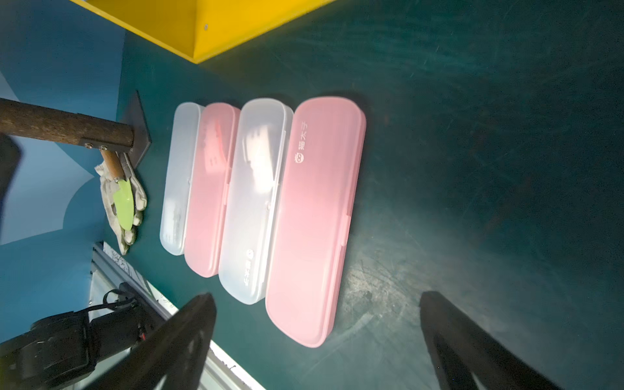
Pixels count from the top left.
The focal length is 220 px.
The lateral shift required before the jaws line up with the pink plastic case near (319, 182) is 0.2 inches to the right.
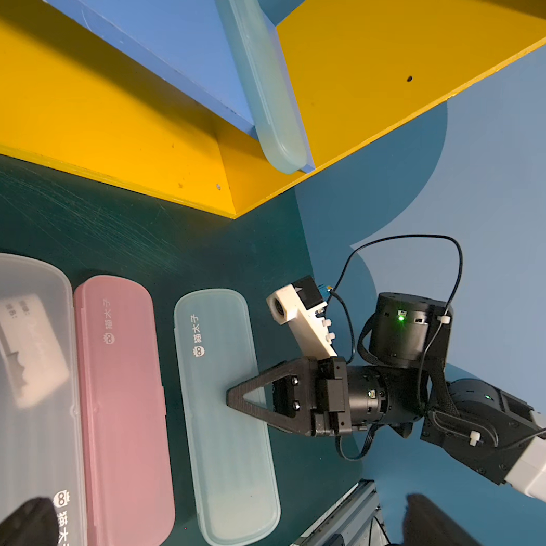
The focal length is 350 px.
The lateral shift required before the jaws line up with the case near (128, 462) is 3.3 inches to the left.
